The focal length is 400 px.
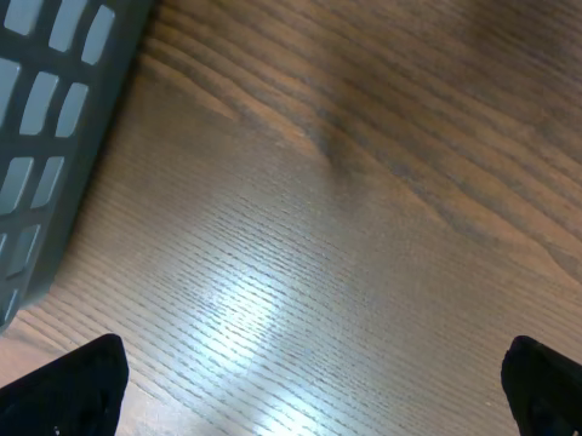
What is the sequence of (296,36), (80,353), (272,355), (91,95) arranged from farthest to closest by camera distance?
(272,355) → (296,36) → (91,95) → (80,353)

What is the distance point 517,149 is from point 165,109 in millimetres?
203

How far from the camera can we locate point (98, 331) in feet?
0.849

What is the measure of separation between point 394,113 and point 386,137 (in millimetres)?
14

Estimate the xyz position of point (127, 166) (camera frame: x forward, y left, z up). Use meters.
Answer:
(0.244, 0.098, 0.031)

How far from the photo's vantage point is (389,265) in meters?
0.228

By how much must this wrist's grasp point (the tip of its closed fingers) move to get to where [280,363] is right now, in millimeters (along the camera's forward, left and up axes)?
(148, 11, -56)

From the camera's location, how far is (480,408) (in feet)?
0.749

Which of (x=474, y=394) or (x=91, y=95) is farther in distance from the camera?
(x=474, y=394)

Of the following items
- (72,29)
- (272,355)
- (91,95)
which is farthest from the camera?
(272,355)

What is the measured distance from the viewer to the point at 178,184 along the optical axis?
9.48 inches

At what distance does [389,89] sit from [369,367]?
0.164 m

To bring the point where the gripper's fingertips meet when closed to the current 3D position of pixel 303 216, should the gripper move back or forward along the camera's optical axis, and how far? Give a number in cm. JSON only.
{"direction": "forward", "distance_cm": 13.7}

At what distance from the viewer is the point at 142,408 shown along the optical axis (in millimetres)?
260

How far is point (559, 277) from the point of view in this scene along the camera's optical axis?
0.214 m

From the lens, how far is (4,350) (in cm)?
27.0

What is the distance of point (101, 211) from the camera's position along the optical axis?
25.0 centimetres

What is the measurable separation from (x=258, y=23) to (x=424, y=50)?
0.095 m

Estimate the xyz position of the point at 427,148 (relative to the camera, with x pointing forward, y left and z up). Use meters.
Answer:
(0.218, -0.077, 0.039)

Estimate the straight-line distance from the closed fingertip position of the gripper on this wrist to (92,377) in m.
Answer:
0.047

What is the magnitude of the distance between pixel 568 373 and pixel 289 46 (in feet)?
0.674

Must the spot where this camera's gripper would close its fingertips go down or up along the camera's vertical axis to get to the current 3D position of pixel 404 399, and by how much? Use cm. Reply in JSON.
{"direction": "down", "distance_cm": 7.6}

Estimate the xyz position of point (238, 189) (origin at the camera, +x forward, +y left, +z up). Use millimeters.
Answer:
(236, 31, 17)

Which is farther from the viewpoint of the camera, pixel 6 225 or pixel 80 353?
pixel 6 225

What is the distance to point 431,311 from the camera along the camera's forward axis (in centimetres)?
22.7

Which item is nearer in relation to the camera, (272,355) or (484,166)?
(484,166)

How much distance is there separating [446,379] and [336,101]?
6.97 inches
